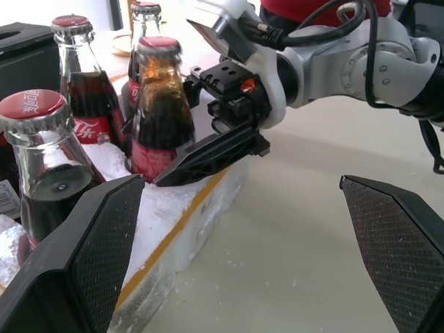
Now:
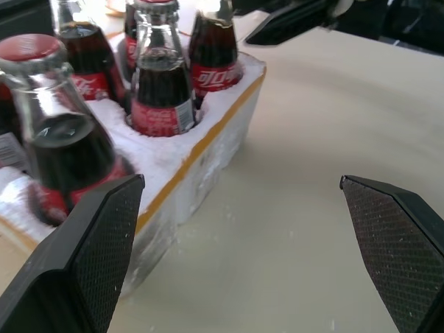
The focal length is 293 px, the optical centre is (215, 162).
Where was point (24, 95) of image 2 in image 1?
[25, 150]
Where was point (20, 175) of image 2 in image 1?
[13, 224]
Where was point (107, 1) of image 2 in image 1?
[113, 41]
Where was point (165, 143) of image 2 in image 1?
[165, 192]
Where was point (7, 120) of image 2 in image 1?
[5, 166]
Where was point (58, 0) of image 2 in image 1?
[67, 49]
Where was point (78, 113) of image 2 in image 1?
[78, 164]
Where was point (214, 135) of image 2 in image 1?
[216, 182]
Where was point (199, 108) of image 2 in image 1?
hidden
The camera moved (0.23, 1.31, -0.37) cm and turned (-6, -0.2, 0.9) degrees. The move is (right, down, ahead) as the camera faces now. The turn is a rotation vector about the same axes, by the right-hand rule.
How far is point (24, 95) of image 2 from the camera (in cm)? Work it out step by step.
In image 1: (25, 150)
Lens distortion: small
With the camera's turn undone = (25, 150) rotated by (6, 0.2, -0.9) degrees = (24, 122)
Shift in y = 122 − 95 = 27 px
Pixels from centre = 122 − 162 = -40 px
Depth = (focal length × move down − pixels from centre × move ahead) ÷ shift = (293 × 1.31 − (-40) × (-0.37)) ÷ 27 = (383.83 − 14.8) ÷ 27 = 369.03 ÷ 27 = 13.7 cm
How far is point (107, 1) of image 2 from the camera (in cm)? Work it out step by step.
In image 1: (113, 41)
Lens distortion: small
With the camera's turn undone = (113, 41) rotated by (6, 0.2, -0.9) degrees = (107, 5)
Shift in y = 5 − 1 = 4 px, too small to triangulate
Depth ≈ 64.6 cm
